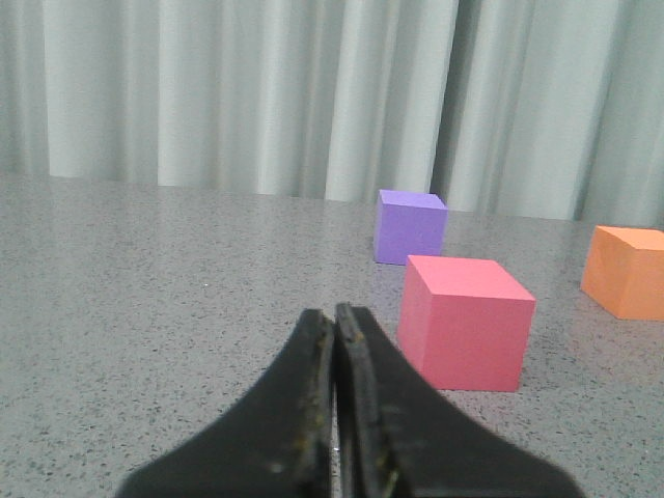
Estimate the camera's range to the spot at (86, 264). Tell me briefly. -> Around 42.2 centimetres.
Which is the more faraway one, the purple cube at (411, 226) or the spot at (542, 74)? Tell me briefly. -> The spot at (542, 74) is the farther one.
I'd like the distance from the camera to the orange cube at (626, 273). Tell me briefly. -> The camera is 41.3 centimetres from the orange cube at (626, 273).
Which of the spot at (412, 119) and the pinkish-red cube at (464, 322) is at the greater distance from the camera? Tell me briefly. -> The spot at (412, 119) is deeper.
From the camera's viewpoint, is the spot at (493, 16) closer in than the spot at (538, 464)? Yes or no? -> No
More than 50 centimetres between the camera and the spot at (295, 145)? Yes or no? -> Yes
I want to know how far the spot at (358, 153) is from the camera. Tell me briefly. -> Its depth is about 70.8 centimetres.
